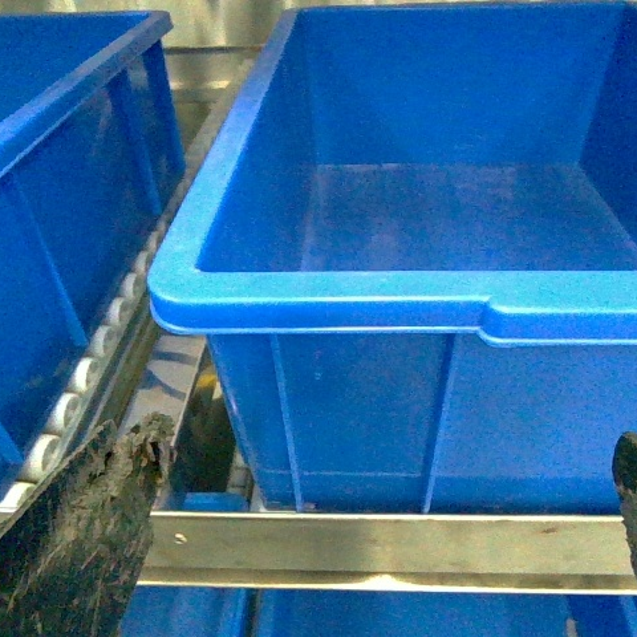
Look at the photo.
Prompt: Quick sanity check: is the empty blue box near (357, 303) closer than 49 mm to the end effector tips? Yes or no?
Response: no

